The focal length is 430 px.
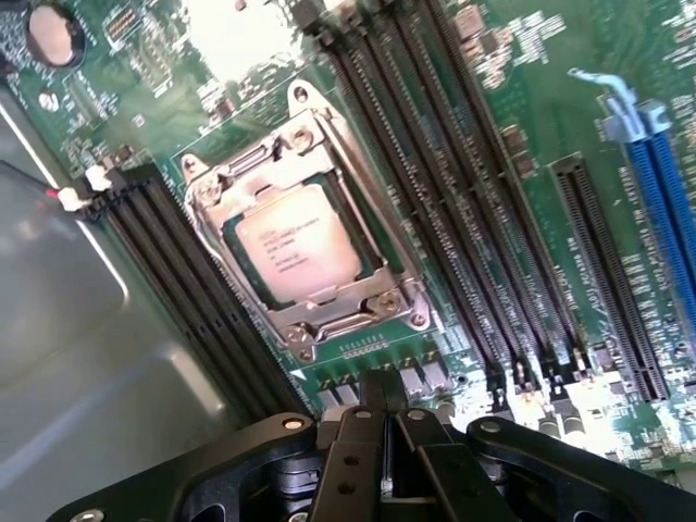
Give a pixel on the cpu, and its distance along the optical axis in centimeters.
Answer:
(291,243), 16.6 centimeters

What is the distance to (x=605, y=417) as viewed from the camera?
0.17m

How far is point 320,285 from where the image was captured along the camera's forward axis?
17.1cm

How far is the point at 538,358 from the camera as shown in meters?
0.16

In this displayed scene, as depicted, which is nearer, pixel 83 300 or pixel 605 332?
pixel 605 332

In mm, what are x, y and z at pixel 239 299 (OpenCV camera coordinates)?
(-49, 15, 197)

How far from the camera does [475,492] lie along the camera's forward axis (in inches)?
2.94

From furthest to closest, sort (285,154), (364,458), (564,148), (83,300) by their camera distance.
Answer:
(83,300), (285,154), (564,148), (364,458)

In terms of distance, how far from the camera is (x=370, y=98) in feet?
0.46

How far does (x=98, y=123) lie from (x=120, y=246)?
0.184 feet

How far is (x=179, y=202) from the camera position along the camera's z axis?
0.18m

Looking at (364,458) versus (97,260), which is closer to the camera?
(364,458)

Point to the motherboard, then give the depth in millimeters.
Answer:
(523,98), 131 millimeters

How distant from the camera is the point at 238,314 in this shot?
19.4 cm

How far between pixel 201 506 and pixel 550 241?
12.9cm

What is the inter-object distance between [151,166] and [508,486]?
0.557 feet

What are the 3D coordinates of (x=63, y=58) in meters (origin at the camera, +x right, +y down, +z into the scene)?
(-0.111, -0.081, 0.166)

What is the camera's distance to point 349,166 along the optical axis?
15.1 cm

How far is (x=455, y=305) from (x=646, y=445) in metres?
0.10
